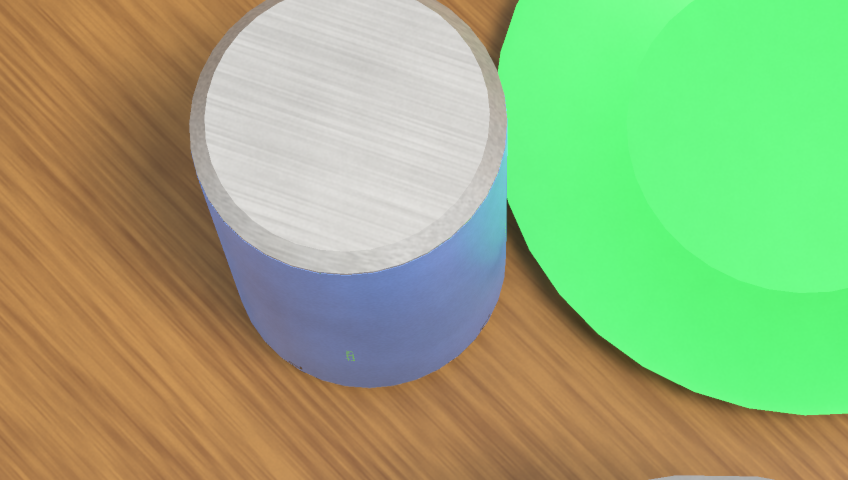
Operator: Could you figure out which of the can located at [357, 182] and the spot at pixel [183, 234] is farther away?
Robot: the spot at pixel [183, 234]
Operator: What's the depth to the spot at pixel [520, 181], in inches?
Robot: 25.0 in
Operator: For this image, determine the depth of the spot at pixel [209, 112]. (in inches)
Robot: 21.3 in
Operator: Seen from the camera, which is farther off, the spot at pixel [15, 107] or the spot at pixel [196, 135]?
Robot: the spot at pixel [15, 107]
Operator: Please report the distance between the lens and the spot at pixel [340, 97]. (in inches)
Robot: 21.3 in
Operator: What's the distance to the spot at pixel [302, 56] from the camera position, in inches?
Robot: 21.4 in
